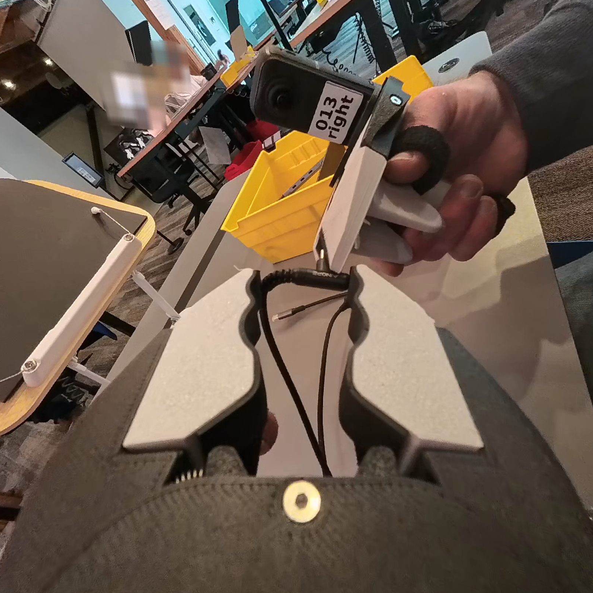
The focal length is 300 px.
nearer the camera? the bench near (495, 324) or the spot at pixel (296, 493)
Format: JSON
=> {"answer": "spot at pixel (296, 493)"}
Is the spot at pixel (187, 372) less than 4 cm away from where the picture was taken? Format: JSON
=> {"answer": false}
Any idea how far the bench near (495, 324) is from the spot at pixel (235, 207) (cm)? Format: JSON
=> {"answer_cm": 37.9}
